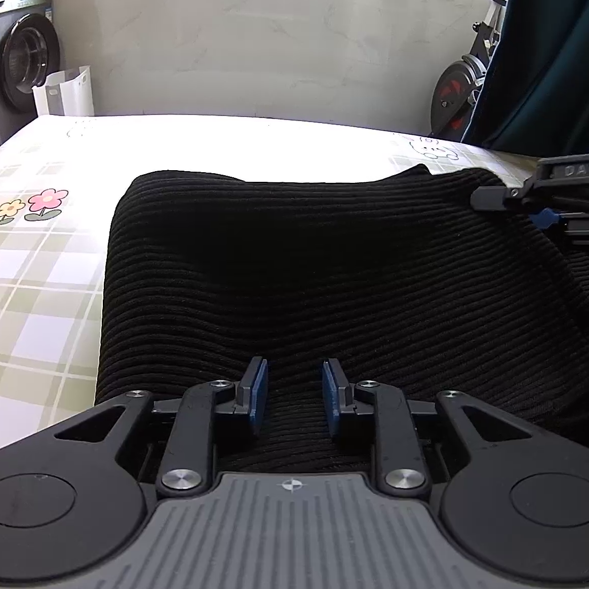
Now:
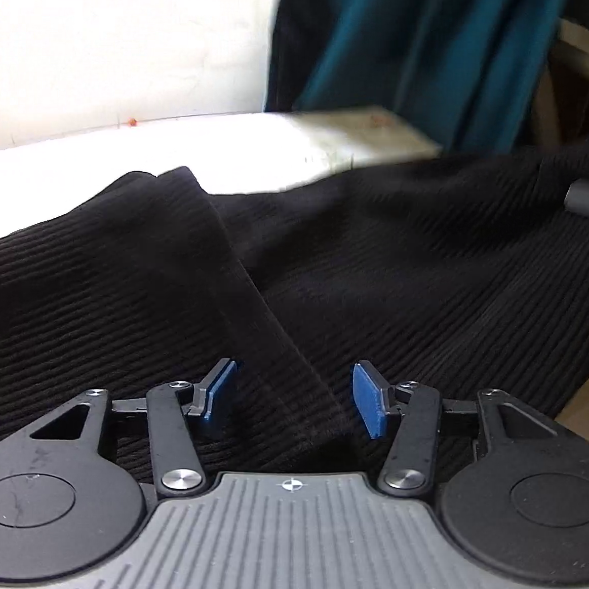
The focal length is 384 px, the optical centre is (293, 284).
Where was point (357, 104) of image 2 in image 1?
[532, 152]
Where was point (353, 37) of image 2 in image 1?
[547, 95]
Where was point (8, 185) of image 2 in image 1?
[224, 145]
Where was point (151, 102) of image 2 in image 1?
[289, 103]
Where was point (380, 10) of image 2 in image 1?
[573, 78]
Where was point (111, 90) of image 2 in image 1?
[252, 83]
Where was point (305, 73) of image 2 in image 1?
[499, 115]
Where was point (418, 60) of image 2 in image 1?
[588, 125]
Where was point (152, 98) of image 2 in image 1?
[291, 99]
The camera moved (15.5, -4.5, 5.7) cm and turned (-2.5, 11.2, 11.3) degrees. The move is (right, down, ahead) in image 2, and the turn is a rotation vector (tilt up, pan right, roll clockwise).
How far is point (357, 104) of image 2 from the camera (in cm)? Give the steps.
In image 1: (532, 152)
Lens distortion: too large to triangulate
Depth by eye ~ 56.1 cm
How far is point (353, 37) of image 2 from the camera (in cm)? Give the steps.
In image 1: (547, 95)
Lens distortion: too large to triangulate
Depth by eye ~ 42.9 cm
